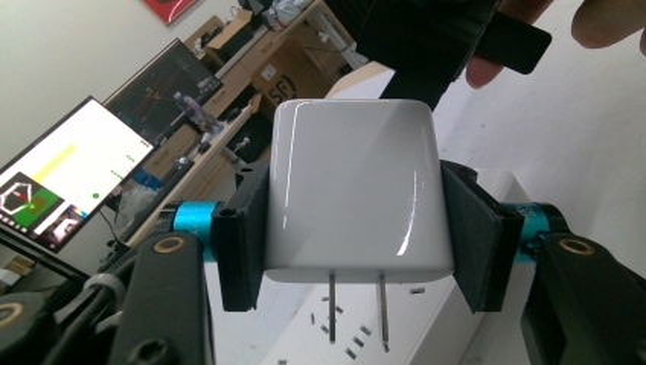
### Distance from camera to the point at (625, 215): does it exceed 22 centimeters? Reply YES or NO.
NO

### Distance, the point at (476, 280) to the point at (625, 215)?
12.7 centimeters

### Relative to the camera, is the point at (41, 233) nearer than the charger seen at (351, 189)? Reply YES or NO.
NO

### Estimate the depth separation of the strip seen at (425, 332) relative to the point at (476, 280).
7.0 centimeters

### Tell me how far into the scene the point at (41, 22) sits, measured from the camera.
221.9 centimeters

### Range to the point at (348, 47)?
218.2 centimeters

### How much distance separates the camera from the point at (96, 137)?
148.1 centimeters

